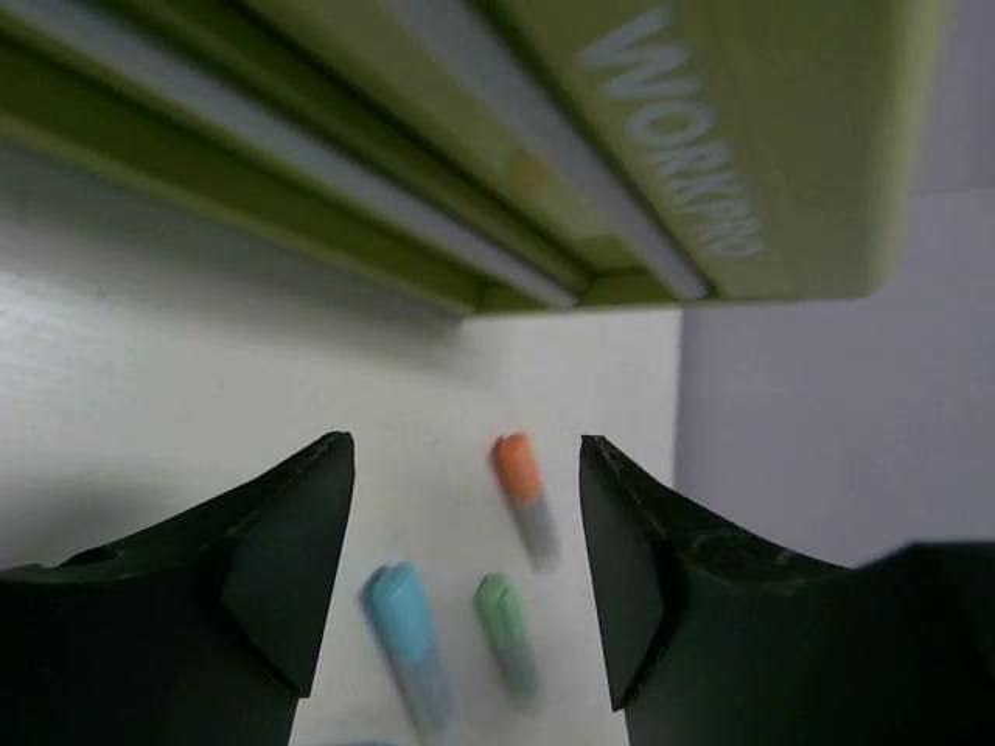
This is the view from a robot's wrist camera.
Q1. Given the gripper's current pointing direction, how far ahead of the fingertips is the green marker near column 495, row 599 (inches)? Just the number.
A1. 1.8

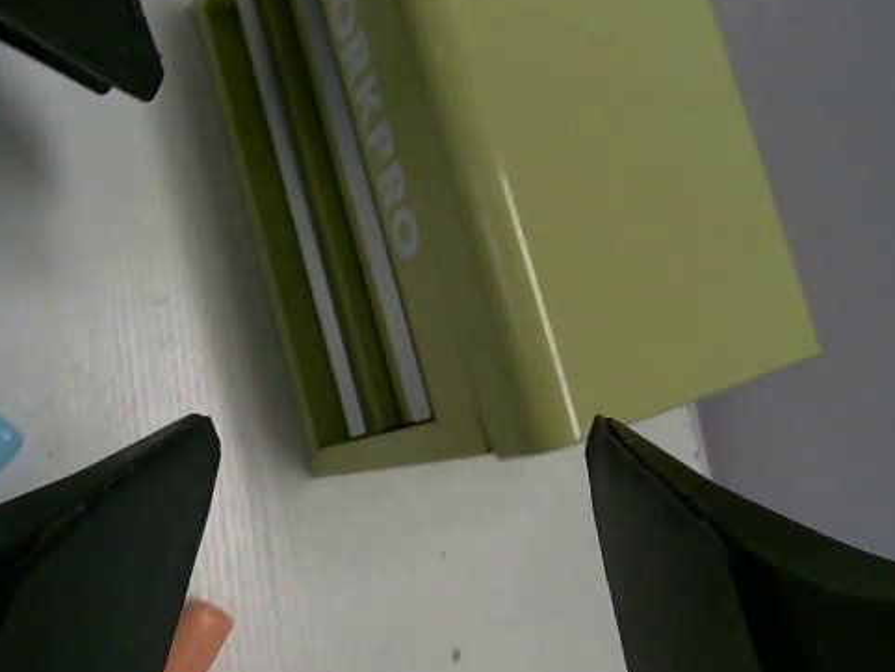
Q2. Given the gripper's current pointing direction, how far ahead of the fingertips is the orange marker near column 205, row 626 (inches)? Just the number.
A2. 1.2

